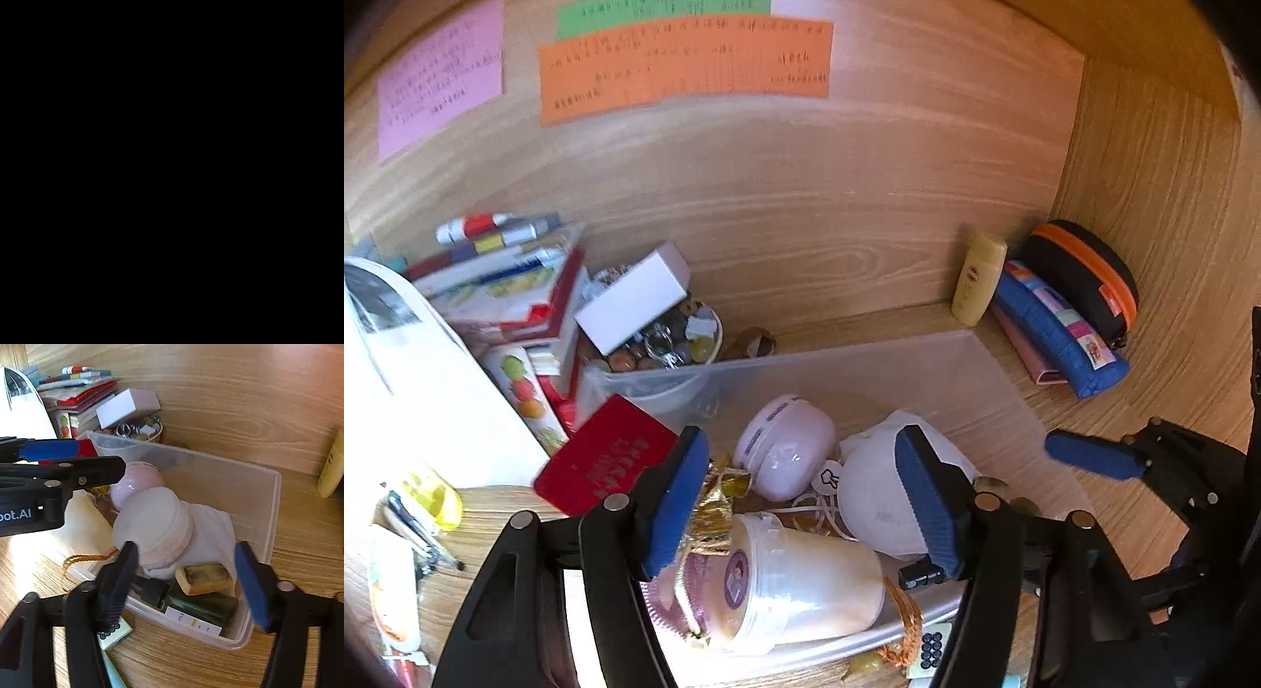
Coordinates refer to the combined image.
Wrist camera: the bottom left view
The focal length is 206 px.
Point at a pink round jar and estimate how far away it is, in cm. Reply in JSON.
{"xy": [134, 483], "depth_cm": 20.1}
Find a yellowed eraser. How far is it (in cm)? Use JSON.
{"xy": [203, 577], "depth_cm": 14.0}
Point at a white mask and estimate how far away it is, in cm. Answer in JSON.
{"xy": [213, 532], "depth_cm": 17.9}
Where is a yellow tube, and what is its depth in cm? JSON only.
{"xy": [336, 463], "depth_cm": 21.9}
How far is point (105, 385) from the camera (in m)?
0.272
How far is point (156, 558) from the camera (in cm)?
14.4
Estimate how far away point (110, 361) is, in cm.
27.8
